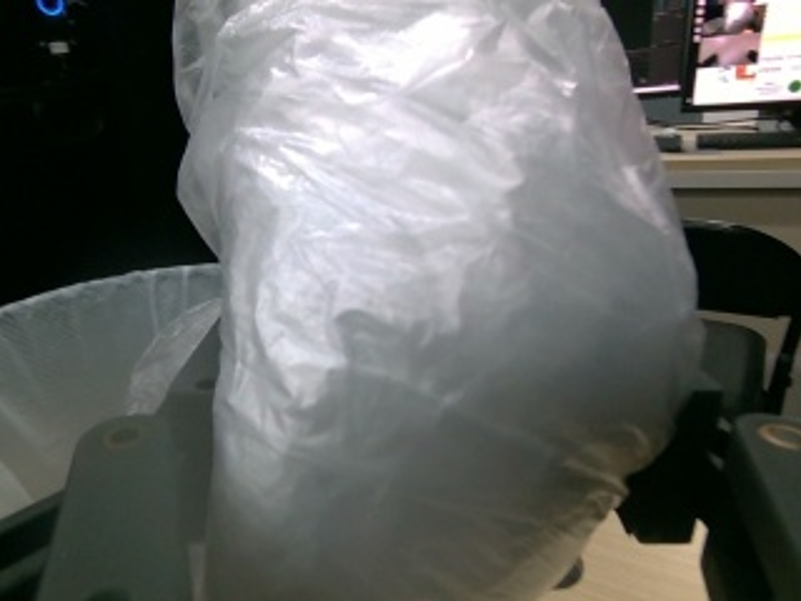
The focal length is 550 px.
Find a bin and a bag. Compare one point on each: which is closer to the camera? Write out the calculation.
Bin: pixel (28, 364), depth ~ 31.1 cm
Bag: pixel (426, 314), depth ~ 6.1 cm
Depths: 6.1 < 31.1
Answer: bag
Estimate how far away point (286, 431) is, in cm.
6.1
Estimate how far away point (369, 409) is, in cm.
6.1
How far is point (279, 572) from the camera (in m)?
0.063
